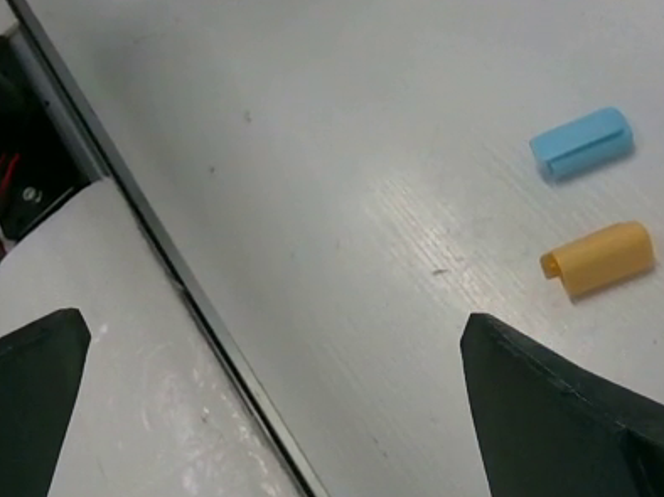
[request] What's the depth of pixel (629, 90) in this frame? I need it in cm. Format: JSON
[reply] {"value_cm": 33.3}
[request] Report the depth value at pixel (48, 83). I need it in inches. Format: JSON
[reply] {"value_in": 19.3}
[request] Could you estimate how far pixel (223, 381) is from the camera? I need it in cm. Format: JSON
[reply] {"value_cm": 34.7}
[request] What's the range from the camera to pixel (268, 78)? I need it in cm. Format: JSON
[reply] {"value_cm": 42.0}
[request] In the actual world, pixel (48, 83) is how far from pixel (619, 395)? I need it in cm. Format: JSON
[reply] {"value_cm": 49.3}
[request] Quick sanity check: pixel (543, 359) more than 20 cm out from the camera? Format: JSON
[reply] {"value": false}
